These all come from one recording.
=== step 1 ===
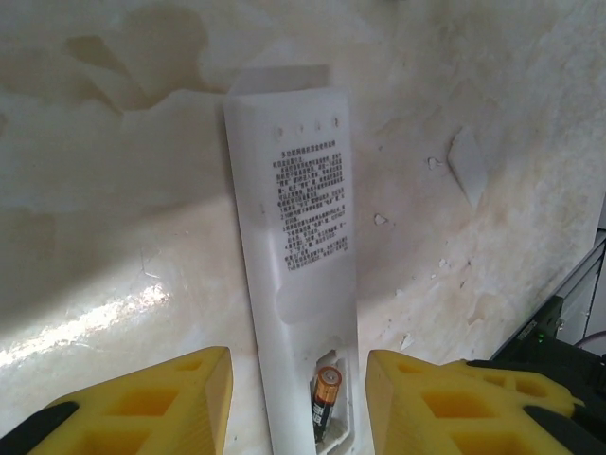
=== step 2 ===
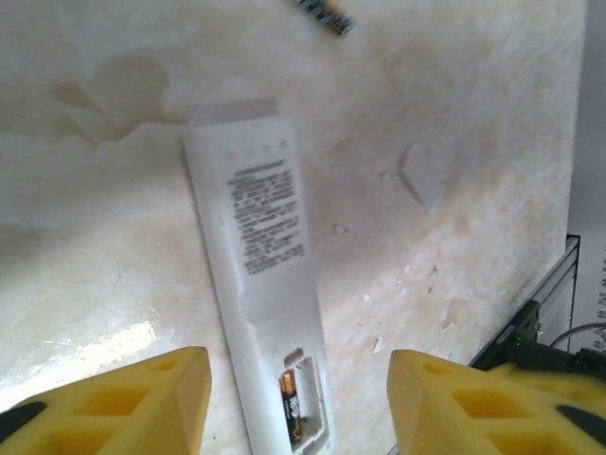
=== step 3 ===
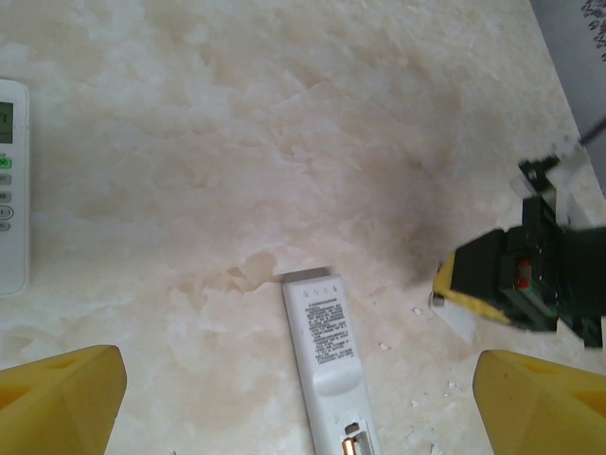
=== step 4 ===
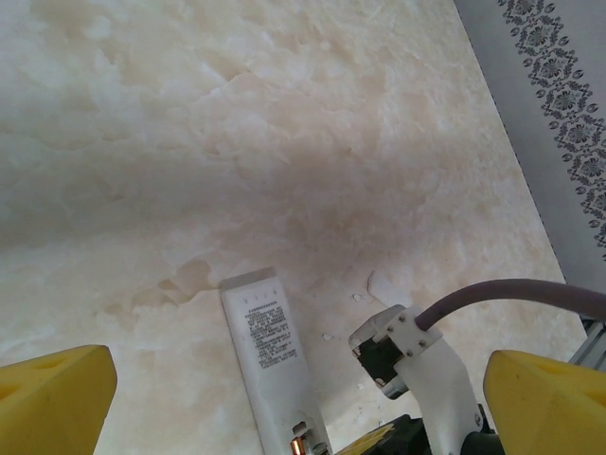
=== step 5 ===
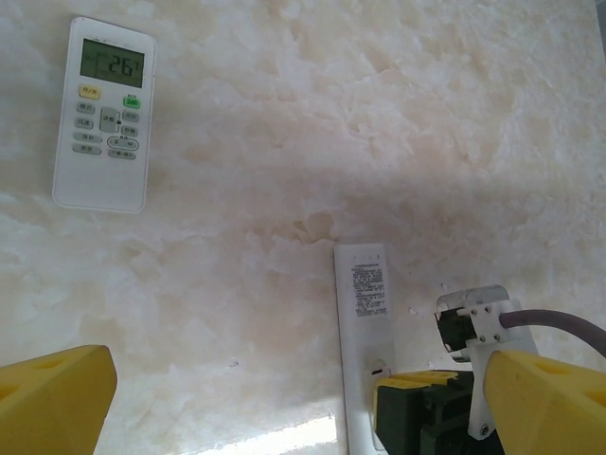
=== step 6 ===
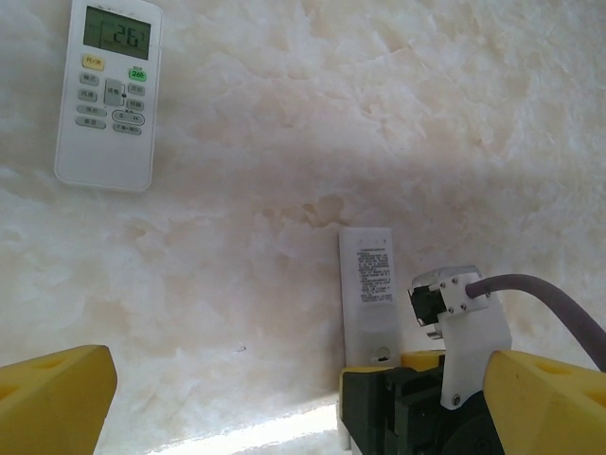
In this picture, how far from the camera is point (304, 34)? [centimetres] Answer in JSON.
{"value_cm": 32.4}
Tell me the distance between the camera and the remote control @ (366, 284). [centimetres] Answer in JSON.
{"value_cm": 30.1}
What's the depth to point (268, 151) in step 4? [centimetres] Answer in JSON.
{"value_cm": 33.9}
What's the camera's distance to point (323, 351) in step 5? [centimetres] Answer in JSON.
{"value_cm": 31.0}
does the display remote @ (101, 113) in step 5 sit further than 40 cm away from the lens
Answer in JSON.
{"value": false}
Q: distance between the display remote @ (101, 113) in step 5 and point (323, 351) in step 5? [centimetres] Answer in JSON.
{"value_cm": 24.1}
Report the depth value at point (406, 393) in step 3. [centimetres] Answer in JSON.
{"value_cm": 31.3}
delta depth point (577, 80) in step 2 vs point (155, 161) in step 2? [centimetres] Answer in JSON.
{"value_cm": 34.1}
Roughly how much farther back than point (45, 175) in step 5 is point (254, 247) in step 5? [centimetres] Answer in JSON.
{"value_cm": 5.8}
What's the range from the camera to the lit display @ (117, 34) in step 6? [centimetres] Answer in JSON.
{"value_cm": 23.9}
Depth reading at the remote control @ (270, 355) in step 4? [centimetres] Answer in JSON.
{"value_cm": 26.9}
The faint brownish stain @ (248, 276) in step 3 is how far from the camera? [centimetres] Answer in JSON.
{"value_cm": 27.7}
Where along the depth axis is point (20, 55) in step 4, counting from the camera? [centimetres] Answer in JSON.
{"value_cm": 24.7}
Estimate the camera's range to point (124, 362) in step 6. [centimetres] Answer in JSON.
{"value_cm": 23.3}
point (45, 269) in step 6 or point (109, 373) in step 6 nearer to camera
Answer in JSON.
{"value": "point (109, 373) in step 6"}
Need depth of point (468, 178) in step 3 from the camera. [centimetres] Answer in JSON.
{"value_cm": 42.7}
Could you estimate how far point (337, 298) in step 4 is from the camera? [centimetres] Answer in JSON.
{"value_cm": 33.9}
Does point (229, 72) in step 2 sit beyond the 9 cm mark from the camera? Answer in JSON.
{"value": true}
